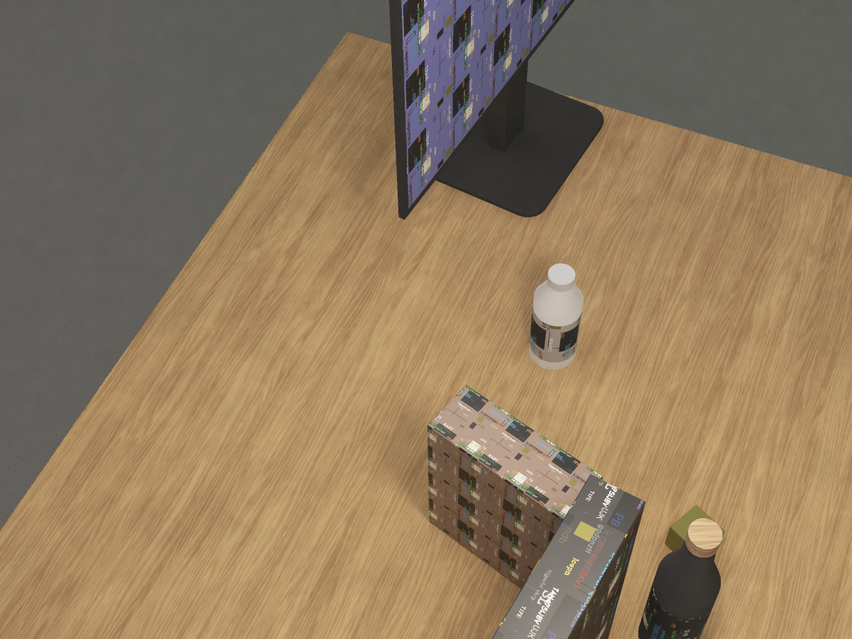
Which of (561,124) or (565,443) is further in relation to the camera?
(561,124)

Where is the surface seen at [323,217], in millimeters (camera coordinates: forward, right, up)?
(1630, -133, 132)

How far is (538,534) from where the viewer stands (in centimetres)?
120.3

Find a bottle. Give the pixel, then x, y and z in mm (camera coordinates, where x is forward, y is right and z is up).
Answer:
[684, 586], at (1150, 236, -244)

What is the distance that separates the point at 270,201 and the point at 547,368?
43.5 centimetres

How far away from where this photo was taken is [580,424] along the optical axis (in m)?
1.442

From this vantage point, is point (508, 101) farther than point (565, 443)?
Yes

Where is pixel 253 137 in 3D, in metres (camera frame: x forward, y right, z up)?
(2.999, -0.410, 0.433)

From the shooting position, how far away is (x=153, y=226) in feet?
9.312

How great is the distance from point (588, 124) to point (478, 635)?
740mm

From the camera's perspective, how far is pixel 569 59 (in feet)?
10.321

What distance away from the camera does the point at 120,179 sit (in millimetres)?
2925

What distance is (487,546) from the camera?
4.289 ft

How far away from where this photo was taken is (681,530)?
1317 millimetres

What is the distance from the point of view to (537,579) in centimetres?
100.5

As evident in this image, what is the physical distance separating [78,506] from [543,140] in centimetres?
76.5

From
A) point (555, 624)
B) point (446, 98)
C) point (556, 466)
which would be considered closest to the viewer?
point (555, 624)

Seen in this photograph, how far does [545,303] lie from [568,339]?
0.064m
